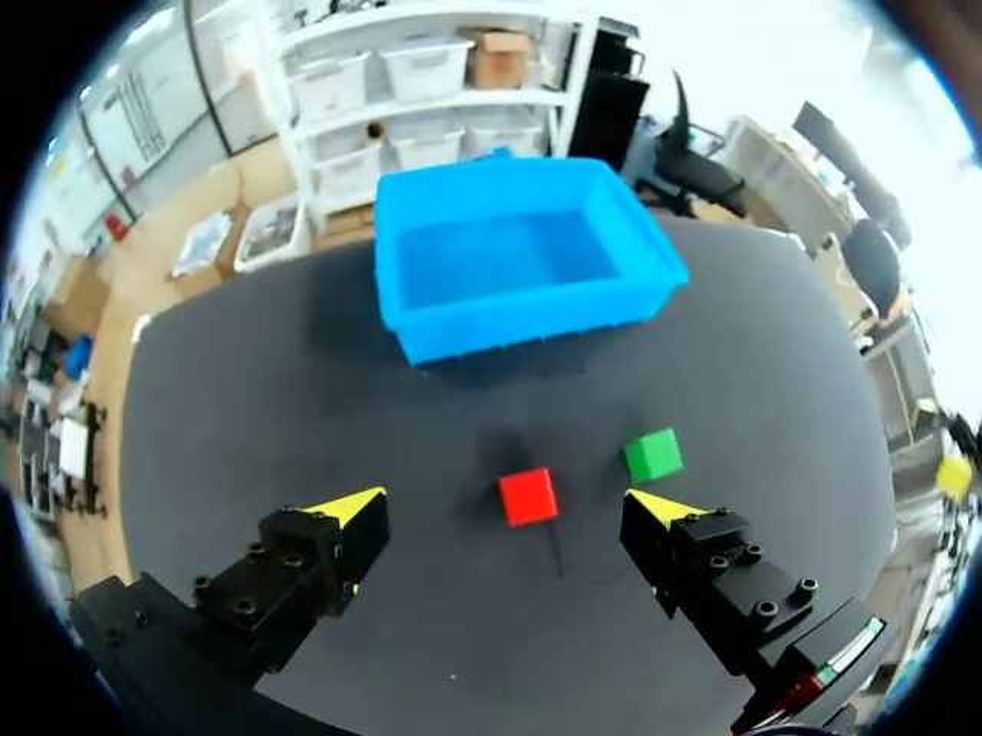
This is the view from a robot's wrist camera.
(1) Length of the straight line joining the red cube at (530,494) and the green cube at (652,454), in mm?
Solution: The direct distance between the red cube at (530,494) and the green cube at (652,454) works out to 91 millimeters.
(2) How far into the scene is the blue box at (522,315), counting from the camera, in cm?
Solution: The blue box at (522,315) sits 21.7 centimeters from the camera.
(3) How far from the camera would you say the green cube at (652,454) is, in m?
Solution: The green cube at (652,454) has a depth from the camera of 0.205 meters.
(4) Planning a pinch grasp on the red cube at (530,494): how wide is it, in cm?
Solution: To fit around the red cube at (530,494), the fingers should spread 3.3 centimeters.
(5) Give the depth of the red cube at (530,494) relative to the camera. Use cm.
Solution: The depth of the red cube at (530,494) is 18.8 centimeters.
